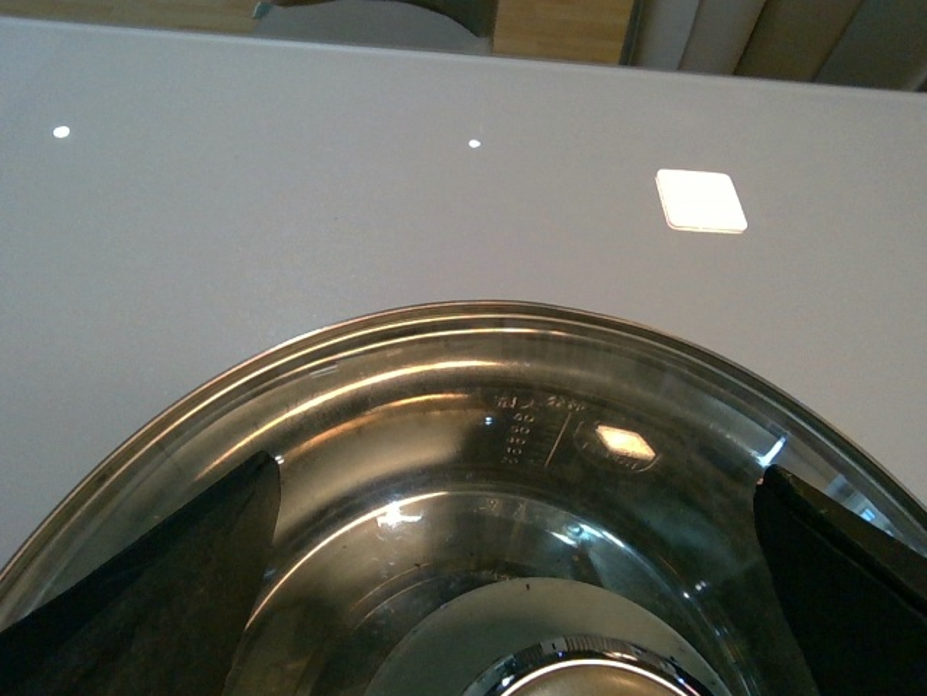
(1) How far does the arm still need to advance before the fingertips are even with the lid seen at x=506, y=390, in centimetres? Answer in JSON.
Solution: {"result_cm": 7.2}
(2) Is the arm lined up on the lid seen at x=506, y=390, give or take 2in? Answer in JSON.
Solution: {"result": true}
